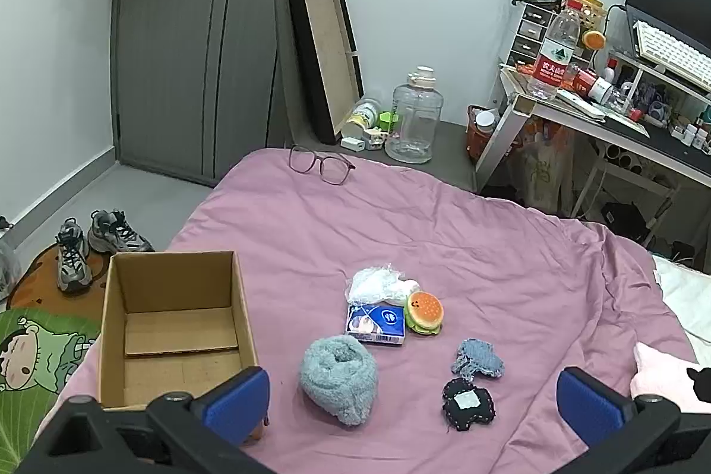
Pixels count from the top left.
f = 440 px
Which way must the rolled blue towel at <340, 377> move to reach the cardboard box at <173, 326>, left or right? left
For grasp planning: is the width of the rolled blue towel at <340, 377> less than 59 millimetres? No.
